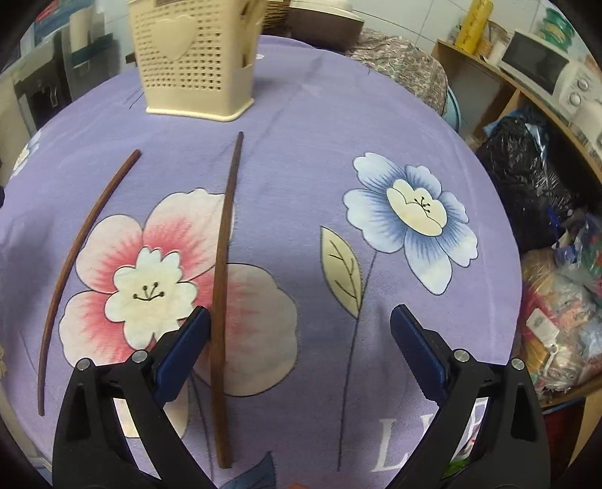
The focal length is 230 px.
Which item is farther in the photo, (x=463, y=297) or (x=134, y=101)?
(x=134, y=101)

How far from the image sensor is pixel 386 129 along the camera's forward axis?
0.247 meters

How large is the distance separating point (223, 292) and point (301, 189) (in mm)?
94

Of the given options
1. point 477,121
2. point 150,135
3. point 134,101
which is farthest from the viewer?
point 477,121

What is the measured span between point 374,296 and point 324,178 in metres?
0.100

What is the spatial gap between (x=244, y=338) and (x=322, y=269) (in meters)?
0.061

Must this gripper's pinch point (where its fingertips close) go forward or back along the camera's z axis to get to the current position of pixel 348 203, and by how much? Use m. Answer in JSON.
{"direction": "forward", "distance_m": 0.042}

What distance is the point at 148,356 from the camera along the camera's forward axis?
2.48 inches

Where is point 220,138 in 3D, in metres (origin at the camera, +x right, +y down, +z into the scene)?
(-0.074, -0.096, 0.189)

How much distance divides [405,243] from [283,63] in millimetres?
378

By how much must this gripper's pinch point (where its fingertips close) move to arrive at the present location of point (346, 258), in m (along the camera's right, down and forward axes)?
(0.028, -0.026, 0.017)

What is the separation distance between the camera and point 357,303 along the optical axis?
0.132 meters

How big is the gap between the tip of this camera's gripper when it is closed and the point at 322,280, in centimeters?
1.9

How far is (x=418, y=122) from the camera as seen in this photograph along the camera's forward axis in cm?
28.4

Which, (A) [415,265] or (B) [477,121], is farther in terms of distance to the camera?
(B) [477,121]

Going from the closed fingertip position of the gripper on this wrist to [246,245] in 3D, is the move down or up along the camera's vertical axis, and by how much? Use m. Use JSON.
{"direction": "up", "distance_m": 0.035}

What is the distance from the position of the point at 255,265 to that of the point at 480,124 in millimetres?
1141

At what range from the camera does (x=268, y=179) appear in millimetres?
170

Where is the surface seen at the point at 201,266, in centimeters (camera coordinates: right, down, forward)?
(-5.9, 1.4, 12.8)

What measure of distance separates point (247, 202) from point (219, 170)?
0.137ft

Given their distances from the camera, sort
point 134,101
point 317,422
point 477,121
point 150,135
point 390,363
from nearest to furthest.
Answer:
point 317,422, point 390,363, point 150,135, point 134,101, point 477,121

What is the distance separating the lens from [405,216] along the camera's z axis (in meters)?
0.176

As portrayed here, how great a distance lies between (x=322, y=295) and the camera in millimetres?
131

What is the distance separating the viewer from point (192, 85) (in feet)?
0.564

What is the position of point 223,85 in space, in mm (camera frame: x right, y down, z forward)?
(-73, -147, 171)

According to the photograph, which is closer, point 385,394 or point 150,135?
point 385,394

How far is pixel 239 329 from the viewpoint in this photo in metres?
0.114
